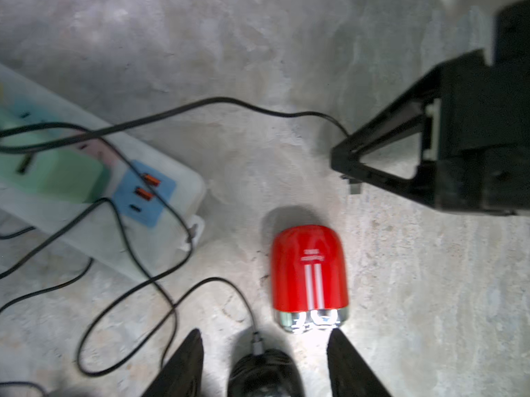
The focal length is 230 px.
Input: If the strip had been mistakenly moved to exactly where the red shaver at (311, 274) is, which way would it need to go back in the image, left or right?
Output: left
Input: To approach the strip from the side facing the red shaver at (311, 274), do I come in from the left or right, in the camera view?
Output: right
